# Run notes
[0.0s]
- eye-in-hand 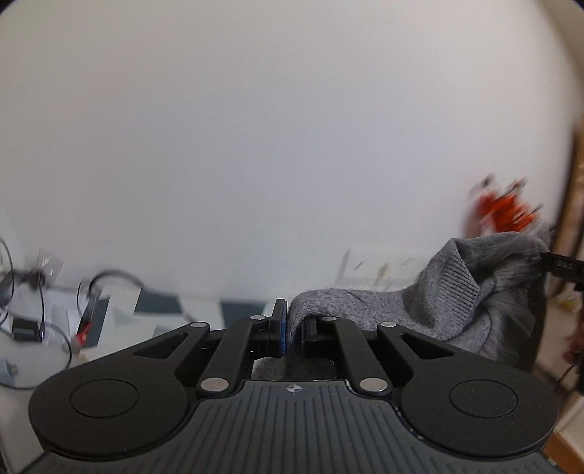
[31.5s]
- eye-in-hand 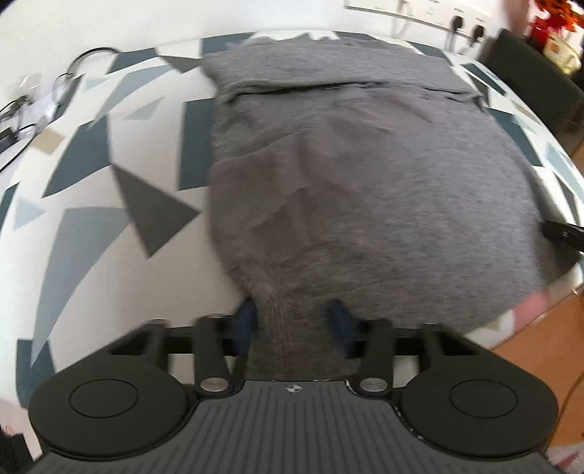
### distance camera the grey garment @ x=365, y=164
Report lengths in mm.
224mm.

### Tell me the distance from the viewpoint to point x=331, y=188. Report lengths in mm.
207mm.

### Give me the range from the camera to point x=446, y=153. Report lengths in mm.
245mm.

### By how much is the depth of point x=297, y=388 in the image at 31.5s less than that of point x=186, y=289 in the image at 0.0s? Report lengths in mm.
516mm.

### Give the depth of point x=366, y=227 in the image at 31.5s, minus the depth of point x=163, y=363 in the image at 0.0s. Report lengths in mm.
127mm.

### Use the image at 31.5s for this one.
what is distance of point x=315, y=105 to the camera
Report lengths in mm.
260mm.

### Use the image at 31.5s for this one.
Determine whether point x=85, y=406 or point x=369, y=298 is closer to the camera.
Point x=85, y=406.

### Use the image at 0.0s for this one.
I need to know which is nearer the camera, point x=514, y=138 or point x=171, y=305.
Point x=171, y=305.

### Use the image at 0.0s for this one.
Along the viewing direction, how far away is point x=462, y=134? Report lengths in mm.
594mm.

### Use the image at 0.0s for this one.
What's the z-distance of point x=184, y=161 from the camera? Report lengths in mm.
470mm.

